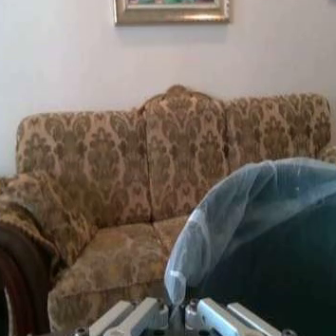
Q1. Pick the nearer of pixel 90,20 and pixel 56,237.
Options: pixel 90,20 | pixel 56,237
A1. pixel 56,237

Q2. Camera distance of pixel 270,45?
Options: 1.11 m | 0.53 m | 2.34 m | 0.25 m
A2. 2.34 m

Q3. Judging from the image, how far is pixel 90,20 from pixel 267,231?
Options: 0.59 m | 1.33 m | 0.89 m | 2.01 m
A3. 2.01 m

